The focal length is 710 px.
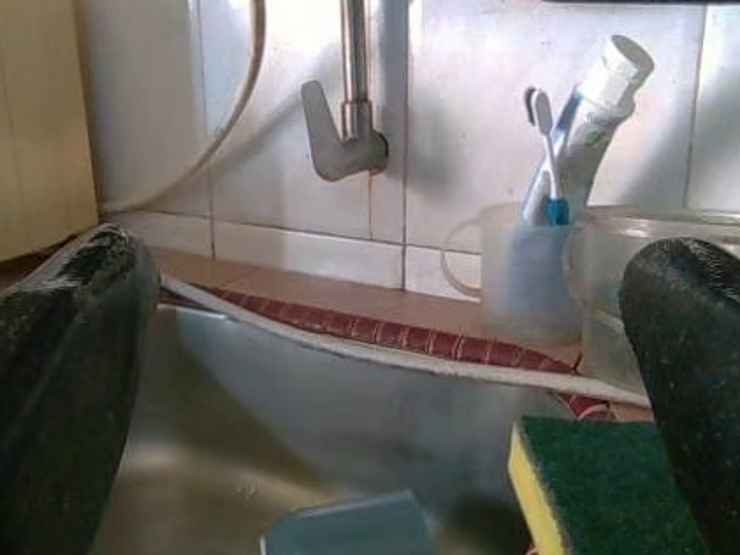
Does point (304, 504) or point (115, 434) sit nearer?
point (115, 434)

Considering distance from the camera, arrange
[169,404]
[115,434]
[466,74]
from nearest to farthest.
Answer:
[115,434]
[466,74]
[169,404]

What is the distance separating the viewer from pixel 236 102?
0.550 metres

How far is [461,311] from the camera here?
1.717 ft

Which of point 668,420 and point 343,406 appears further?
point 343,406

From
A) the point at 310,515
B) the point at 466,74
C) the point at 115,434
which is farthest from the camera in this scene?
the point at 466,74

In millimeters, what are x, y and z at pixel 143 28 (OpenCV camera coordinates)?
(-206, -226, 620)

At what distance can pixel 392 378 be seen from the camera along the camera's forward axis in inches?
18.92

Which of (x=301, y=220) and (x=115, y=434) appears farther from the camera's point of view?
(x=301, y=220)

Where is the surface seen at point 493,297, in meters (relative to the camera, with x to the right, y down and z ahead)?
(0.081, 0.013, 0.470)

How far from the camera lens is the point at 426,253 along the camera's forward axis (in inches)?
21.80

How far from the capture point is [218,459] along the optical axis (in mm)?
572

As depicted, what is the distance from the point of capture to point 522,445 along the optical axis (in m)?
0.312

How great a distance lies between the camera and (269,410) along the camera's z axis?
0.545m

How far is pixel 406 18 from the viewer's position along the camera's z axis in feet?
1.661

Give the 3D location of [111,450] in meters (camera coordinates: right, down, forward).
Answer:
(-0.029, 0.020, 0.080)

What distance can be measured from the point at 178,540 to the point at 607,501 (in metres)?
0.364

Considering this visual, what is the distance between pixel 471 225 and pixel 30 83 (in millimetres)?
388

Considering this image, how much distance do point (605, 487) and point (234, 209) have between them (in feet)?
1.408

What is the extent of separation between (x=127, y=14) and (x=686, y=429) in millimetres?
649

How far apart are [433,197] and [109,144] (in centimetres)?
33.7

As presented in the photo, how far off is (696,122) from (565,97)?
0.269 feet

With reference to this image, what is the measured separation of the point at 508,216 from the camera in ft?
1.501
